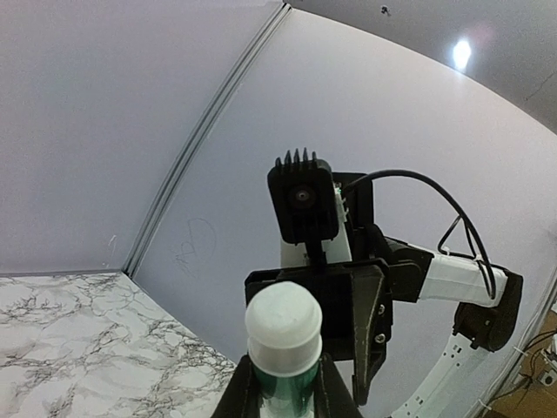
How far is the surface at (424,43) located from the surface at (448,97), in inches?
68.5 in.
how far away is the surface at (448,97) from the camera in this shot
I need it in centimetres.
63.6 cm.
